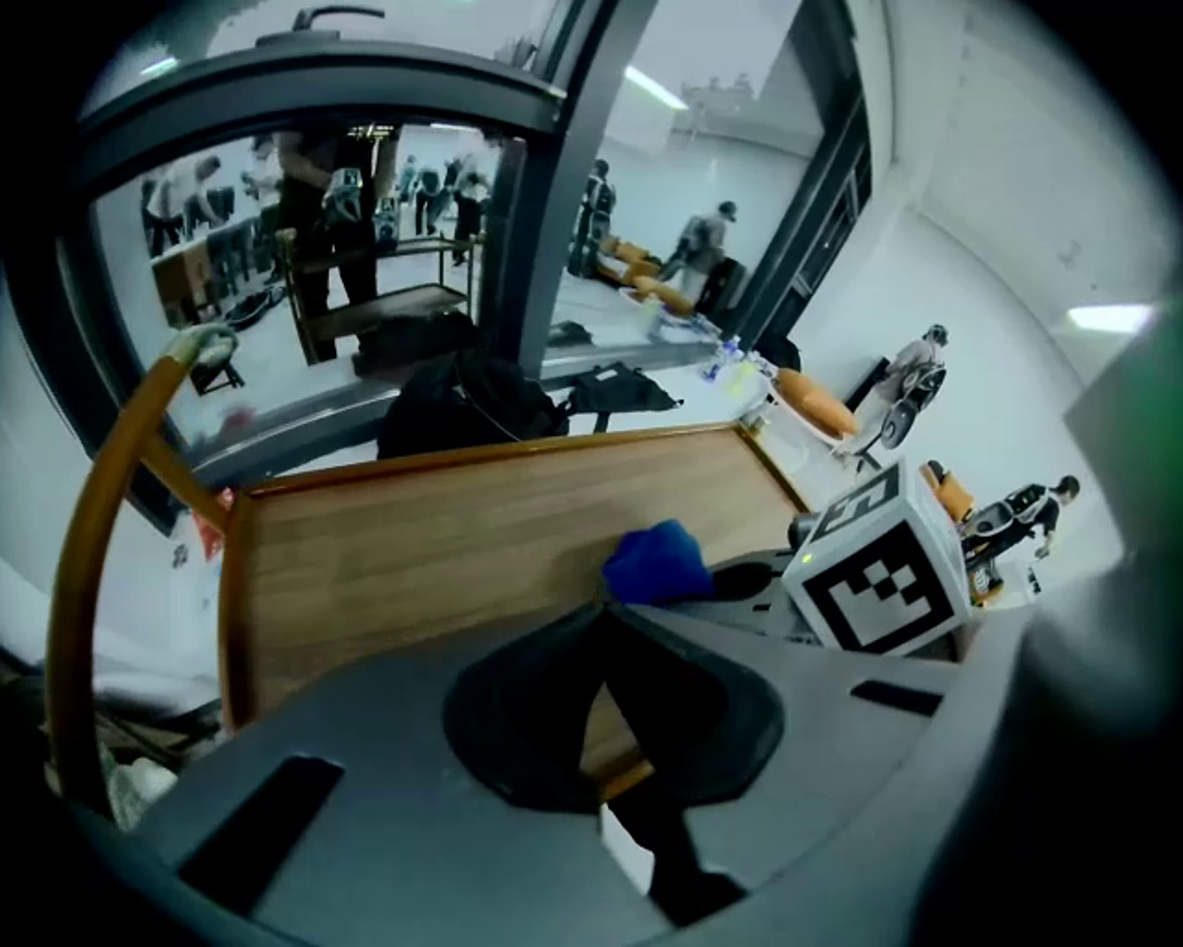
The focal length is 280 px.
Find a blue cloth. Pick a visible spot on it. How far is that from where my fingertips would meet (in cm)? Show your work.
Where the fingertips would meet: at (616, 598), depth ≈ 11.0 cm
Blue cloth: at (655, 563), depth ≈ 20.4 cm
Forward = object depth - fingertip depth = 20.4 - 11.0 = 9.4 cm
Right of the fingertips ≈ 3.6 cm
Down from the fingertips ≈ 1.7 cm
Total distance = √(forward² + right² + down²) = √(9.4² + 3.6² + 1.7²) = 10.2 cm
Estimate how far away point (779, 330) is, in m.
2.032
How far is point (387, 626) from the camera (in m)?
0.154
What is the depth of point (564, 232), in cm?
44.3
